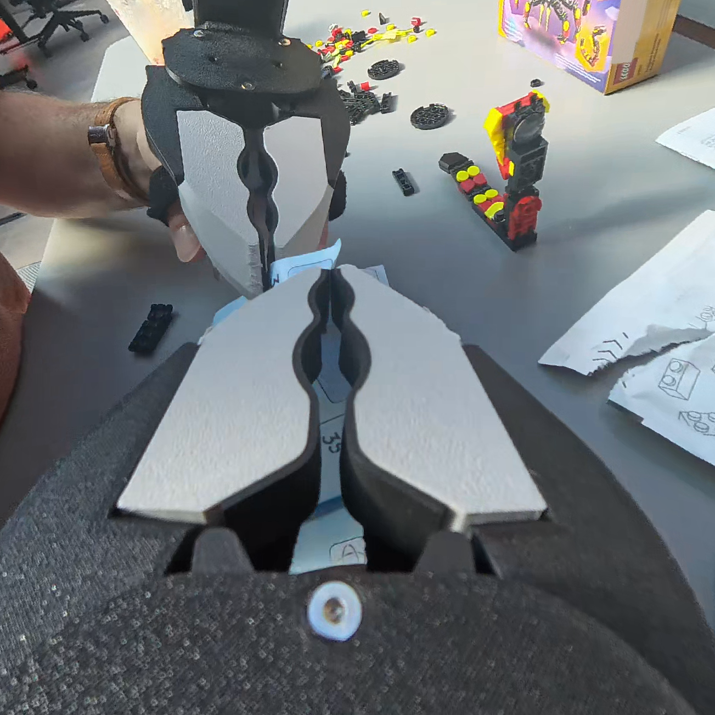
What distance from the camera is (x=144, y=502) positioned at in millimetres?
65

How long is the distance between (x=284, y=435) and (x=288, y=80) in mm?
182

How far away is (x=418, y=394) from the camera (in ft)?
0.279

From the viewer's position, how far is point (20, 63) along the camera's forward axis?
322.1cm

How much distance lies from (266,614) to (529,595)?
3.0 cm

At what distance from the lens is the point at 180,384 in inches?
3.28

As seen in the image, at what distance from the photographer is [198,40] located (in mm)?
186

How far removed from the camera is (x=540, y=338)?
0.236 m

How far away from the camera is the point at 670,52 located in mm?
331

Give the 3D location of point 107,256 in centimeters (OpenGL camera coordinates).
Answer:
(-21.9, 9.1, -36.4)

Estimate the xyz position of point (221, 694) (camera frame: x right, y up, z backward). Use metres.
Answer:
(-0.014, -0.032, -0.047)

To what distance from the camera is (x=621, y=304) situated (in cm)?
23.1

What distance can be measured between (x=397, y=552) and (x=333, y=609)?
0.437ft

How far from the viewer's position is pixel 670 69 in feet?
1.047

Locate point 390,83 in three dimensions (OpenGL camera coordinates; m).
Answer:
(0.031, 0.272, -0.405)
